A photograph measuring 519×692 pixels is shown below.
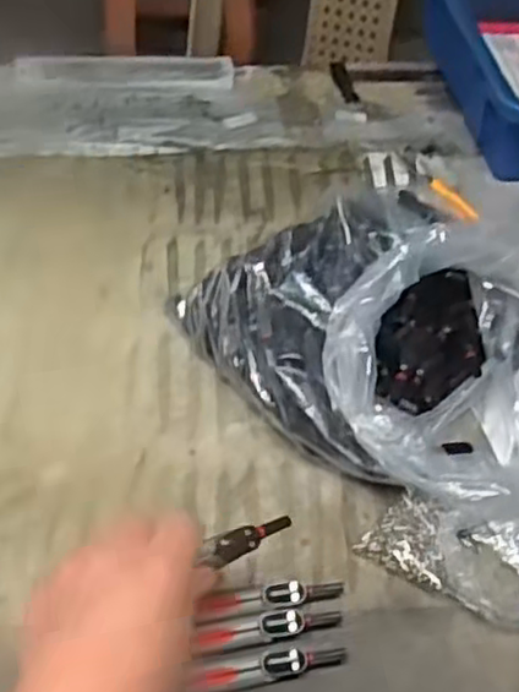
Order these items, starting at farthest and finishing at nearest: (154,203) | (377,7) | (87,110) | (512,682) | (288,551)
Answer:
(377,7) > (87,110) > (154,203) > (288,551) > (512,682)

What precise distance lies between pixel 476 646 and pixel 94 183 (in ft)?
1.575

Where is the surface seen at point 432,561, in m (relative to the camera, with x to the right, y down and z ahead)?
(0.096, 0.119, 0.441)

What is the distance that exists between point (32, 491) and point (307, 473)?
16.4 cm

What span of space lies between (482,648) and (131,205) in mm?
443

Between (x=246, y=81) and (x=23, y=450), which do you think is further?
(x=246, y=81)

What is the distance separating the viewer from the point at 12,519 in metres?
0.464

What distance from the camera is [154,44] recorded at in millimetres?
2026

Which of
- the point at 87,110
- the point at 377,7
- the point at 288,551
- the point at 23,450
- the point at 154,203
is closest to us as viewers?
the point at 288,551

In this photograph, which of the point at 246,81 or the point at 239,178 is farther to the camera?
the point at 246,81

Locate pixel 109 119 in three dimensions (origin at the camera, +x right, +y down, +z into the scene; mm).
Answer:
(-131, -193, 780)

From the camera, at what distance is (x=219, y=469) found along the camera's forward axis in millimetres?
502

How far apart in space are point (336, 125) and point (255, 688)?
1.811 feet

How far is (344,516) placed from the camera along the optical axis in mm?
479

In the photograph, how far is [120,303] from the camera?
599 millimetres

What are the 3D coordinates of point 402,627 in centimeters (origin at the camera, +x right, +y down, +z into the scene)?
(7.6, 15.0, 42.2)

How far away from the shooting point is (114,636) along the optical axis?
29.5 cm

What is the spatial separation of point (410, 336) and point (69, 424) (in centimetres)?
22.5

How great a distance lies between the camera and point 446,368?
0.533 meters

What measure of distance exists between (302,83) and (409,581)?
55.9 cm

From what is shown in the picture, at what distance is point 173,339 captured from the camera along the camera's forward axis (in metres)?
0.576

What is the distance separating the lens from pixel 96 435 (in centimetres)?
51.1

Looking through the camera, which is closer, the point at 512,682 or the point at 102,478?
the point at 512,682
